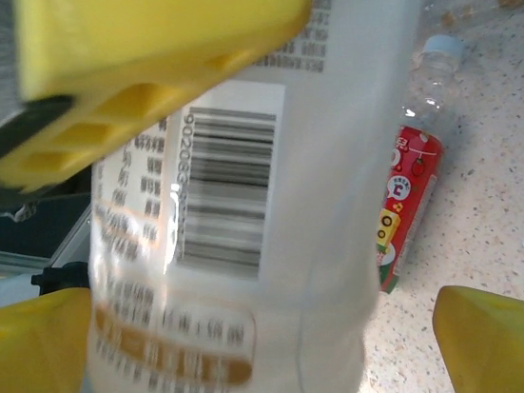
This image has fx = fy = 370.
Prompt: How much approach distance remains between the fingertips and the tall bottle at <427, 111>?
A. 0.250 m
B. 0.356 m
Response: A. 0.250 m

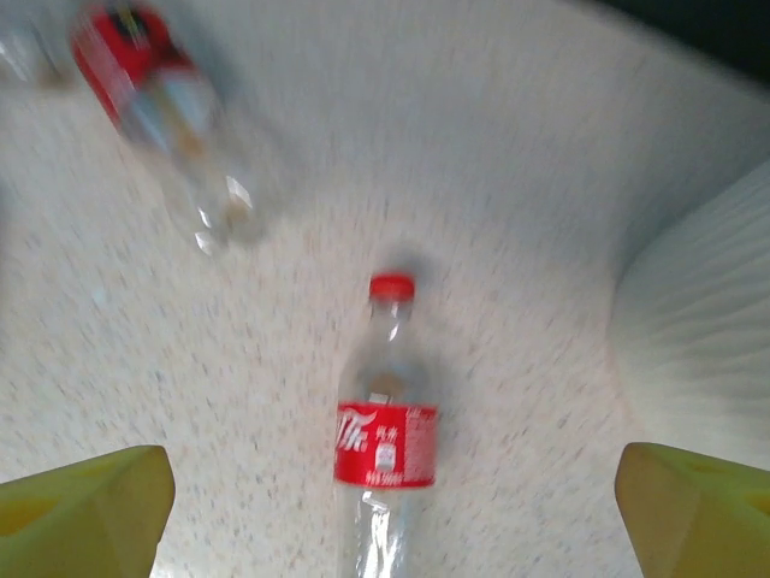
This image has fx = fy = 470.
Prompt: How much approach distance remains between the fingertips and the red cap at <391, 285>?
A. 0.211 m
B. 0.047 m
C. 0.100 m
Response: A. 0.211 m

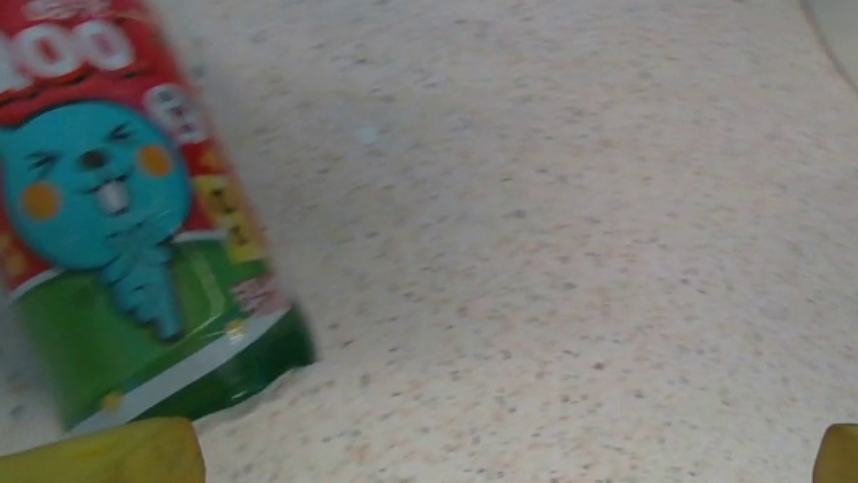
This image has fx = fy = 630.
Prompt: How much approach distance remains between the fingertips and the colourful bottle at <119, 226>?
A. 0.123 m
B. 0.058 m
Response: B. 0.058 m

